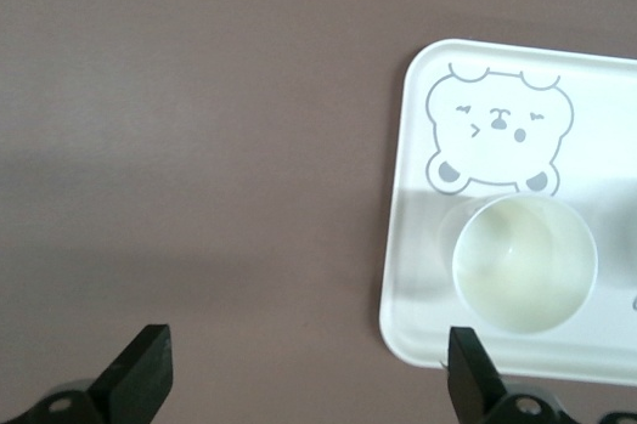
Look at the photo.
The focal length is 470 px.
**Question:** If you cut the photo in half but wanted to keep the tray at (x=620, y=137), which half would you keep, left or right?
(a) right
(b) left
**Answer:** a

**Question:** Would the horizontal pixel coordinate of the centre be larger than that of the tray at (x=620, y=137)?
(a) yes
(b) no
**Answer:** b

